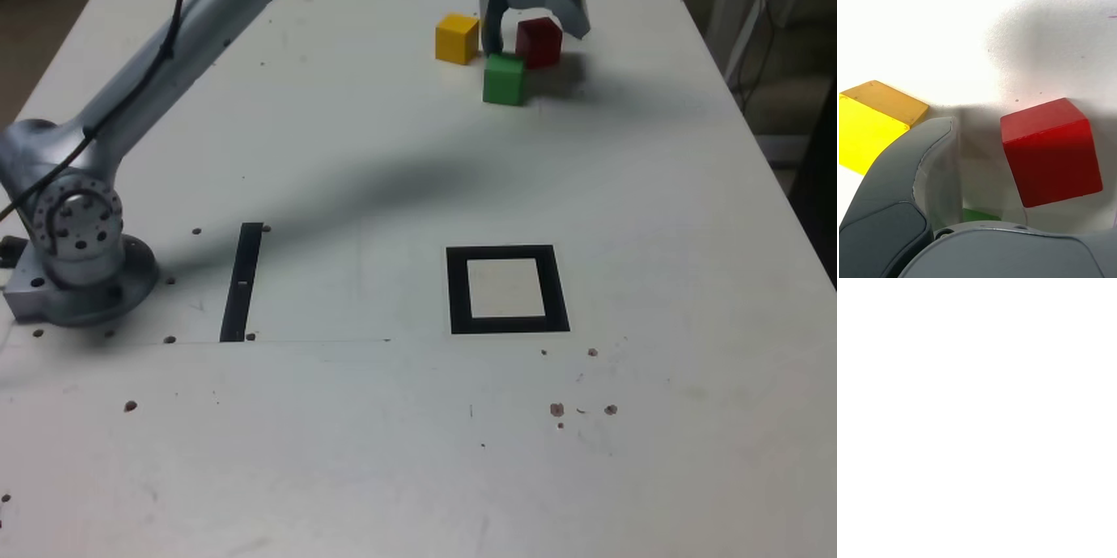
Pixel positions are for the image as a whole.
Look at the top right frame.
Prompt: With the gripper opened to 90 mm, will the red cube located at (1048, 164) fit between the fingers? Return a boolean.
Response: true

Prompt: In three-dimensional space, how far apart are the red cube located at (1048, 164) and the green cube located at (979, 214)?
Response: approximately 81 mm

